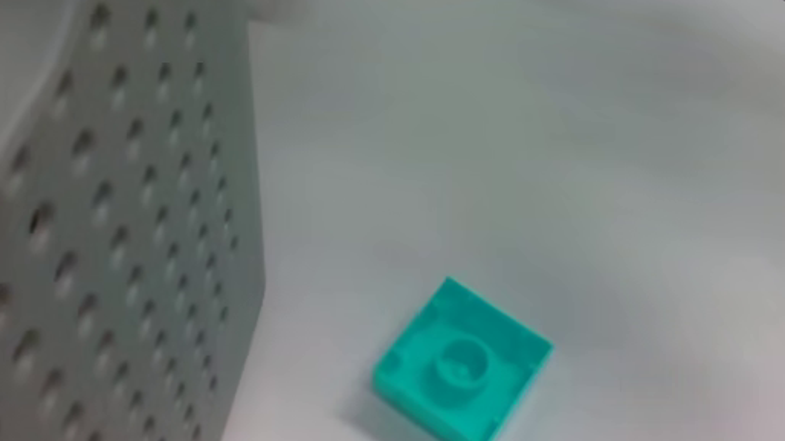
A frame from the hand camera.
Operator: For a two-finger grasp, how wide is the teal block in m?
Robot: Roughly 0.031 metres
